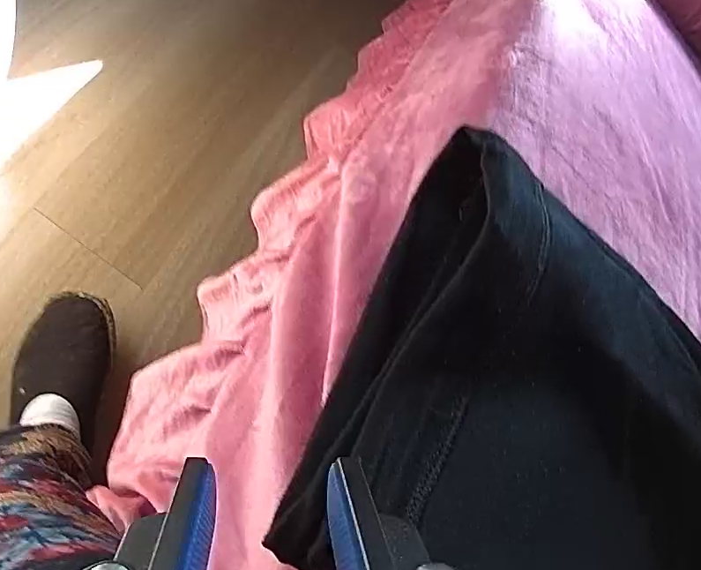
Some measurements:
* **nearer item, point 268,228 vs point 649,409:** point 649,409
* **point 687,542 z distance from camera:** 24.5 cm
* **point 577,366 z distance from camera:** 21.1 cm
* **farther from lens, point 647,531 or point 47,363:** point 47,363
